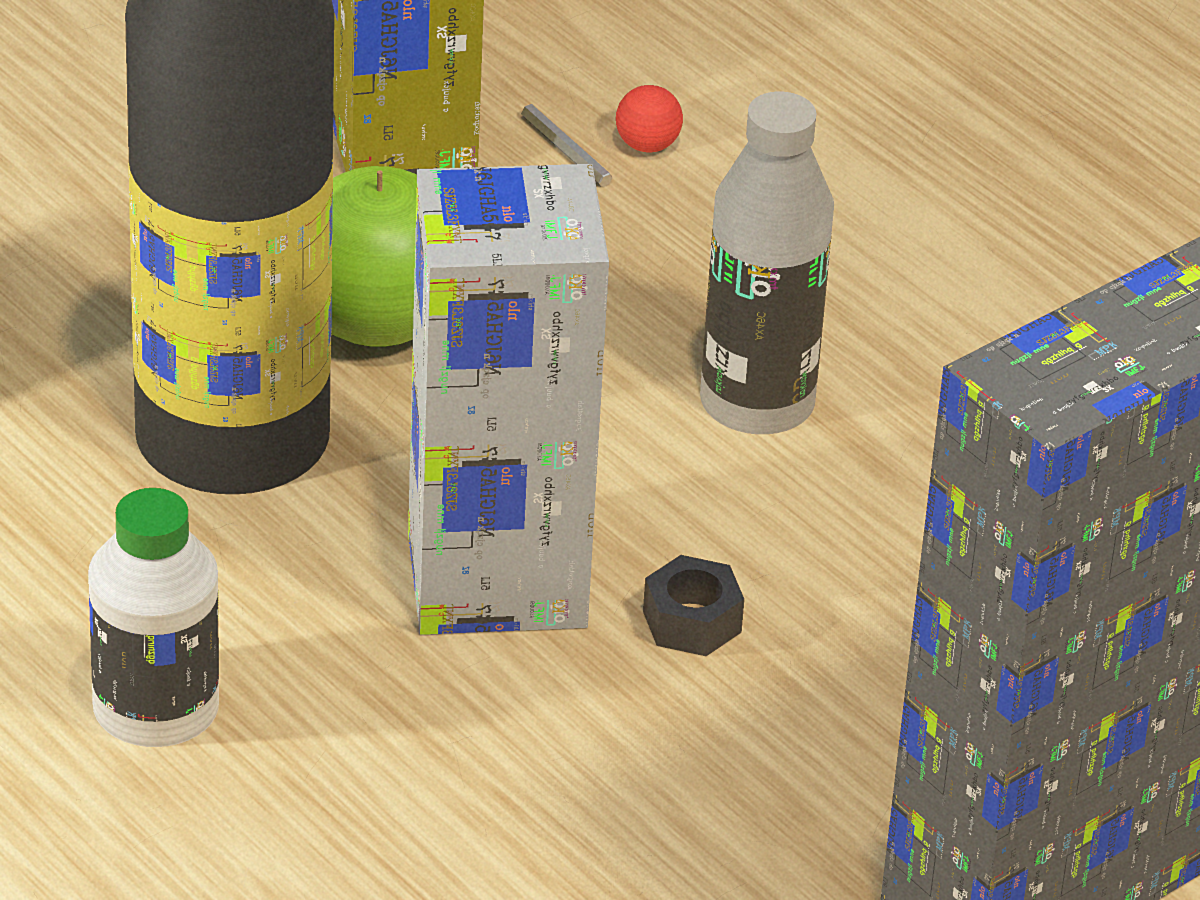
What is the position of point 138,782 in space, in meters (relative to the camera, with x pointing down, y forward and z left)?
(0.139, 2.056, 0.193)

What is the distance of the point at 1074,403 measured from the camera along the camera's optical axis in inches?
70.95

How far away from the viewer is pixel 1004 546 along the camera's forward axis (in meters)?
1.83

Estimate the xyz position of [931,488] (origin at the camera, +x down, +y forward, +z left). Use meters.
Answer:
(0.014, 1.854, -0.125)

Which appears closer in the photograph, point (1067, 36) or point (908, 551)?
point (908, 551)

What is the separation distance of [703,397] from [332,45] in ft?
0.91

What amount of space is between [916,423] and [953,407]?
1.412ft

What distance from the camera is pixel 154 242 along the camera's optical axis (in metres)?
2.12

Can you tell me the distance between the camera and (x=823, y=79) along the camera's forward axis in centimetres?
244.6

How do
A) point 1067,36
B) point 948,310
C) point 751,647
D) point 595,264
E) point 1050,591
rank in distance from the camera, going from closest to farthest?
point 1050,591, point 595,264, point 751,647, point 948,310, point 1067,36

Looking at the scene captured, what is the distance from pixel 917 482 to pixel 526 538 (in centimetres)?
21.4

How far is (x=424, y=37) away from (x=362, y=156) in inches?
2.87

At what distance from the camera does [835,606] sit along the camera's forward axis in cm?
215.6

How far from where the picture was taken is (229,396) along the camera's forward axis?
2.16m

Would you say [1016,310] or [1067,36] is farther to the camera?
[1067,36]

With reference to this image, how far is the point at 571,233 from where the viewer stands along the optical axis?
201.5 cm

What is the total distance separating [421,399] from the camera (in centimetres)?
206.8

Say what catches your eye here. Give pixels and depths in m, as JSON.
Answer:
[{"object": "ball", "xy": [649, 118], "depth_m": 2.372}]
